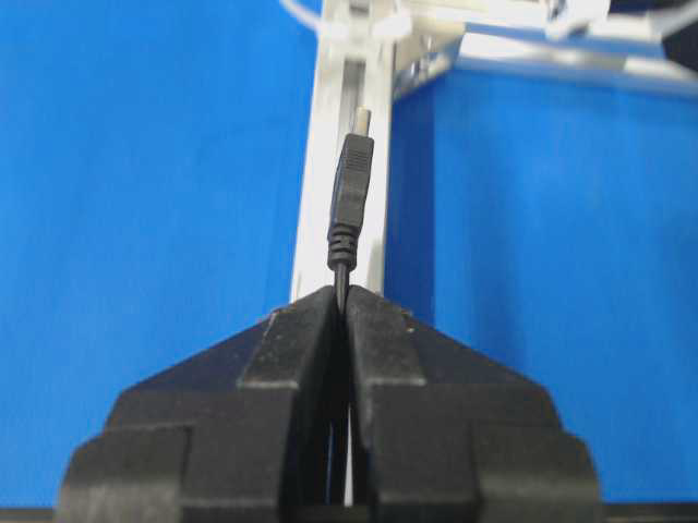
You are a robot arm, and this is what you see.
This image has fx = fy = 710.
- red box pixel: Not in this picture
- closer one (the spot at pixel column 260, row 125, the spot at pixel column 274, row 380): The spot at pixel column 274, row 380
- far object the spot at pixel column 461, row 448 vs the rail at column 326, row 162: The rail at column 326, row 162
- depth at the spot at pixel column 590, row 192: 28.4 cm
